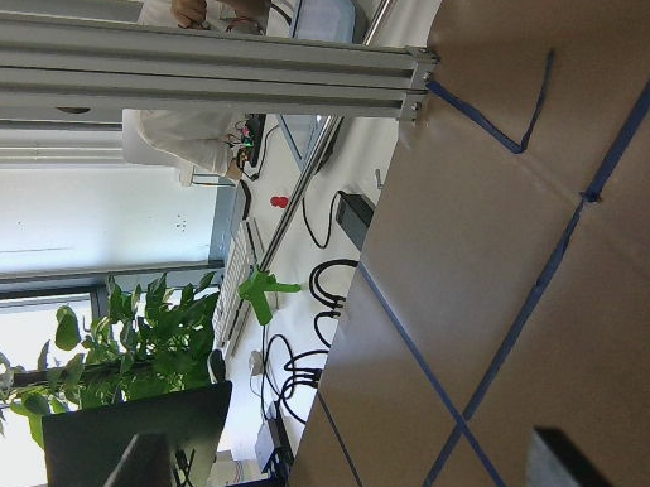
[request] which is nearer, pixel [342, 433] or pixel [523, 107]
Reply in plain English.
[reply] Pixel [523, 107] is closer to the camera.
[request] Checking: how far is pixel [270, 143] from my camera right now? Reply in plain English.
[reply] I'd estimate 118 cm.
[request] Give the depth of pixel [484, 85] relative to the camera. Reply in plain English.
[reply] Roughly 50 cm.
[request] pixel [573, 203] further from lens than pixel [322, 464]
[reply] no
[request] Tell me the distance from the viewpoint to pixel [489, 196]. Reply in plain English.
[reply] 50 cm.
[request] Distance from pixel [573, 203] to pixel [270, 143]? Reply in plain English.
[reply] 83 cm or so.
